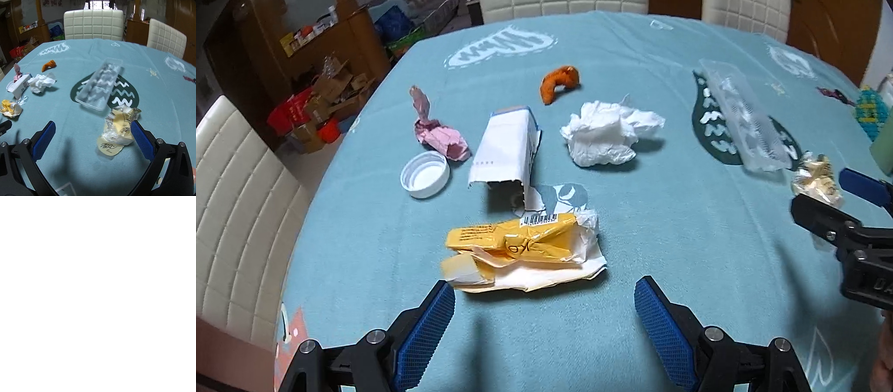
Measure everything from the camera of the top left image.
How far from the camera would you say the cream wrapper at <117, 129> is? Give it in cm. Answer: Depth: 12.7 cm.
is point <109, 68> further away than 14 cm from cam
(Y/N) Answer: Y
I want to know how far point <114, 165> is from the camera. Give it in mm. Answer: I'd say 111 mm.
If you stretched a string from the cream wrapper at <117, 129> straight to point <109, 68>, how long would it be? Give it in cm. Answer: About 18.1 cm, straight-line.
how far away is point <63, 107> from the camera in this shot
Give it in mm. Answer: Point <63, 107> sits about 173 mm away.
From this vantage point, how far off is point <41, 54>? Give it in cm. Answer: Around 34.4 cm.
